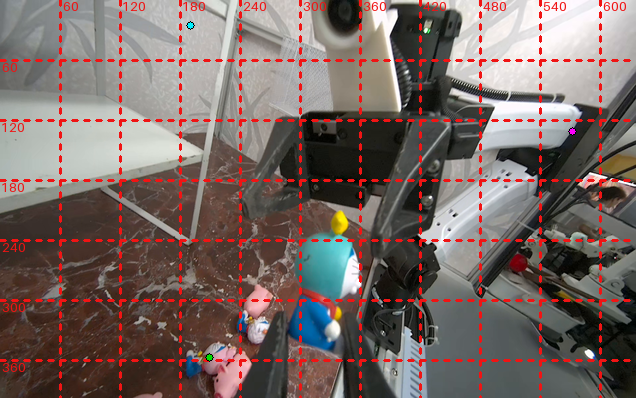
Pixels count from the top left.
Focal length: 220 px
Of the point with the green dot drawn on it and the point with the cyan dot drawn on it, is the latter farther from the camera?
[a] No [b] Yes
[b]
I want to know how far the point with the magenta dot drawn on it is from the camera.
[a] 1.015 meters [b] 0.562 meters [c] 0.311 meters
[c]
